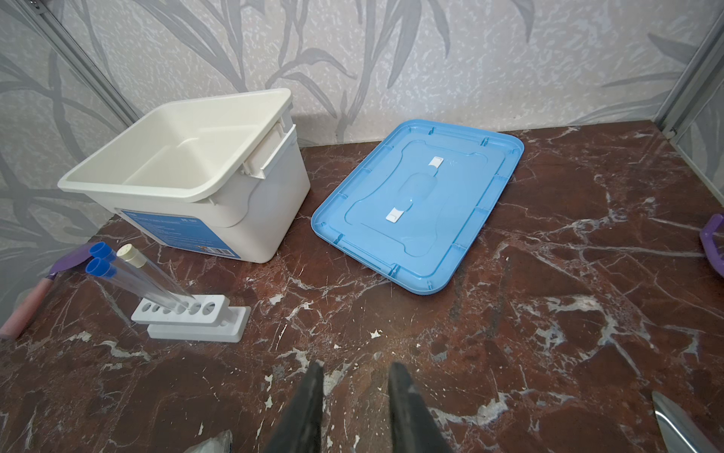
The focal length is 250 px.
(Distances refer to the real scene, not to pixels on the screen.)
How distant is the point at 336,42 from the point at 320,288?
43.2cm

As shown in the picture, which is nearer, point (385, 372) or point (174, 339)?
point (385, 372)

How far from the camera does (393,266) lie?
361 mm

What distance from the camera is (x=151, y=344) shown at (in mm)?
381

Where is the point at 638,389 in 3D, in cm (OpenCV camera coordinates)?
(26.2, 13.8, 23.3)

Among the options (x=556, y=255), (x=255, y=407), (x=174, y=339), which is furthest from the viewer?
(x=174, y=339)

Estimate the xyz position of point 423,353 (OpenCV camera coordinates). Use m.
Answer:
(0.080, 0.134, 0.290)

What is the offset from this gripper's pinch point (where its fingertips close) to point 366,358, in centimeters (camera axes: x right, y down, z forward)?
(1.8, 9.3, 20.6)

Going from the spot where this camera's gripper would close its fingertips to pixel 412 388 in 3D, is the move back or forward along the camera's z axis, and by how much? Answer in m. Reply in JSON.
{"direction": "back", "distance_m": 0.018}

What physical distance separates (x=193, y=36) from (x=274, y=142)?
387 millimetres

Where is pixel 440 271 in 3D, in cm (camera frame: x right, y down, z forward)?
(11.7, 5.5, 34.1)

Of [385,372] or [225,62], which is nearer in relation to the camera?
[385,372]

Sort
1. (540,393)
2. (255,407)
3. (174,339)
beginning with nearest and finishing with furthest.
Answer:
(540,393) < (255,407) < (174,339)

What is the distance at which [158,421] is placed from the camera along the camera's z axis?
31.2 centimetres

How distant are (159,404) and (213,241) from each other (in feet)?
0.673

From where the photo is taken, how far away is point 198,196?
279mm

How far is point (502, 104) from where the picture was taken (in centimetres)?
49.7

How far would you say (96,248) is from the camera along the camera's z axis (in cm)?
27.2

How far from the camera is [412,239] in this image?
380 mm

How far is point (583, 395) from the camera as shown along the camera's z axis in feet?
0.782

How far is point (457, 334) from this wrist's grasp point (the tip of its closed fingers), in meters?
0.244

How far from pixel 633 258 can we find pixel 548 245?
83 millimetres

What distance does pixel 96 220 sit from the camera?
26.54 inches

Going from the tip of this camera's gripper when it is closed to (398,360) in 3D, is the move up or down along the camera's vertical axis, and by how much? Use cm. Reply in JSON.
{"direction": "down", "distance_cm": 9.1}

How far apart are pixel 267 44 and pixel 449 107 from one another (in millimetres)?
390

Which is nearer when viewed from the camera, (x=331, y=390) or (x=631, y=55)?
(x=331, y=390)

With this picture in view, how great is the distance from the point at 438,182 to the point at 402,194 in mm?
64
